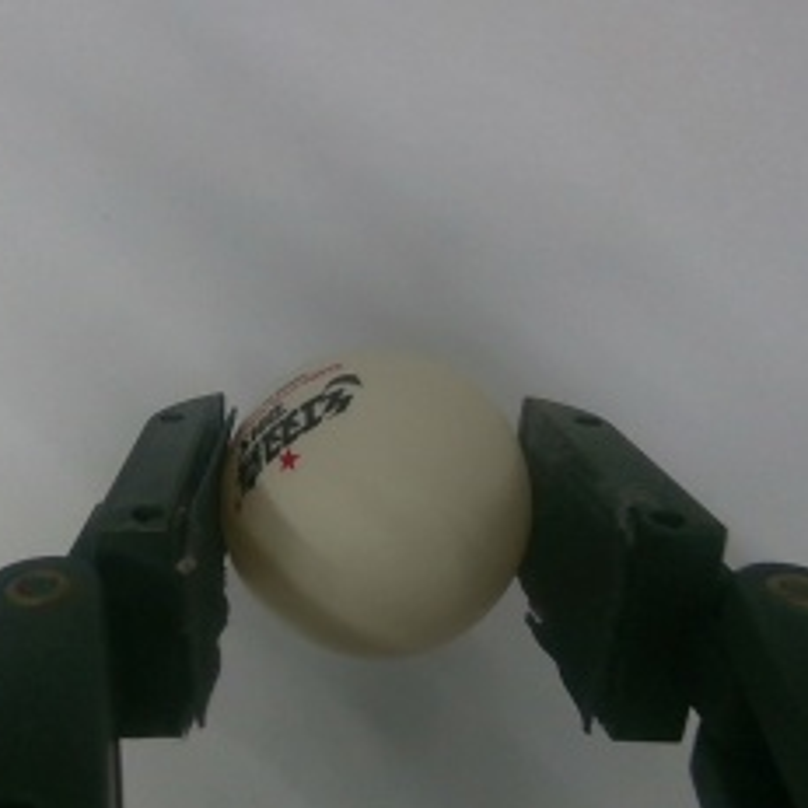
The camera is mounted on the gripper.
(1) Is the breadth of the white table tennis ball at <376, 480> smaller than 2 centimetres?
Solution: no
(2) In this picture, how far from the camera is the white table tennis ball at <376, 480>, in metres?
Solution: around 0.084 metres
